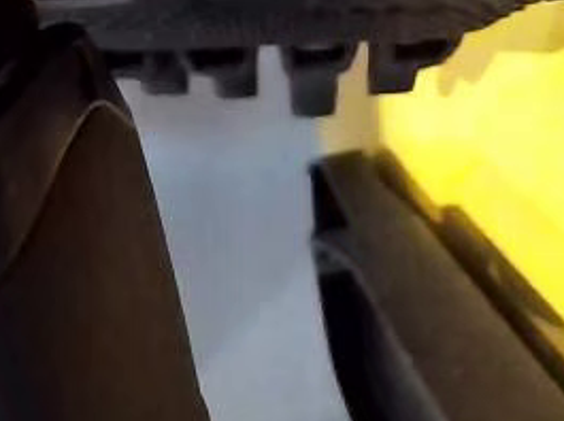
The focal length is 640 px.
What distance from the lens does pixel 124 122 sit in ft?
0.270

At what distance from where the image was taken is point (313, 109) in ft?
0.414

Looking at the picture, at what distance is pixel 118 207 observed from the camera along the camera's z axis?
2.90 inches

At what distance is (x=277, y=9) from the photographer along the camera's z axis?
2.83 inches

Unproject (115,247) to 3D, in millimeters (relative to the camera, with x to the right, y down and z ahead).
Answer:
(-19, 4, 73)

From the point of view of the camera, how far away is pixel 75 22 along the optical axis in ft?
0.260

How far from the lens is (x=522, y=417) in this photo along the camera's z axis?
119mm

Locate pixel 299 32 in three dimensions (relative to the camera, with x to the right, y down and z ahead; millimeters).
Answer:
(2, -23, 82)

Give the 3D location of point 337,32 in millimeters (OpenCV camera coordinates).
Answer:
(7, -23, 83)

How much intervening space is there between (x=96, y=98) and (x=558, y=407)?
0.092 meters

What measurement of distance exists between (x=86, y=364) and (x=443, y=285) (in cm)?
9.5

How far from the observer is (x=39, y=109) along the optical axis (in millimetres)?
58

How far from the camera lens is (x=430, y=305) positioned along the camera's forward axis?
14.3 centimetres

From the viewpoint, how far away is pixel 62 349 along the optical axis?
0.200ft
